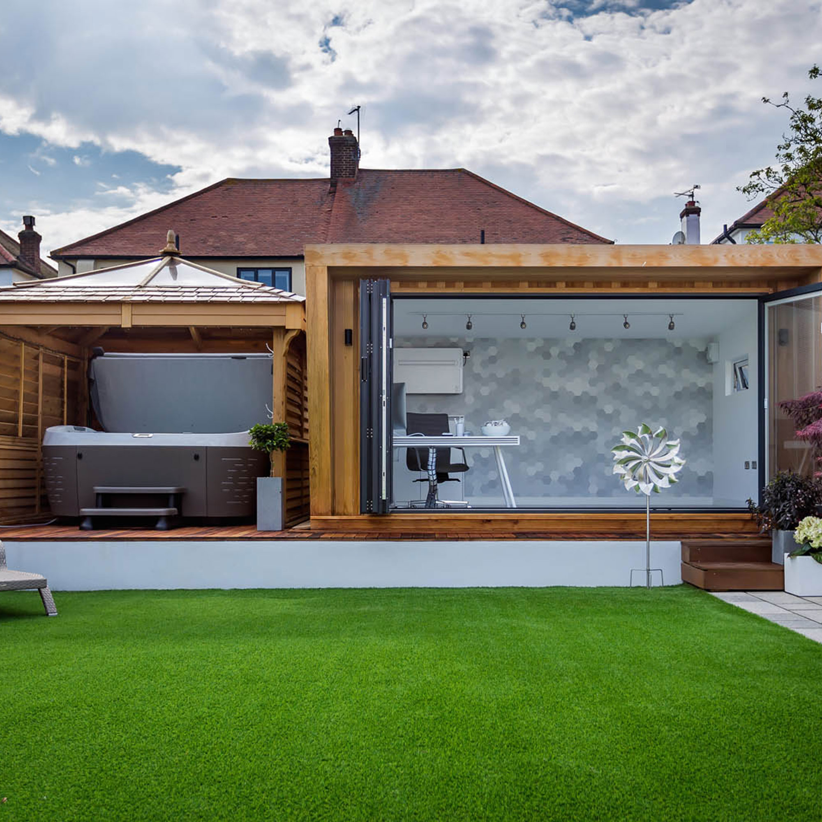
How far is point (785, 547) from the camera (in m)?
6.168
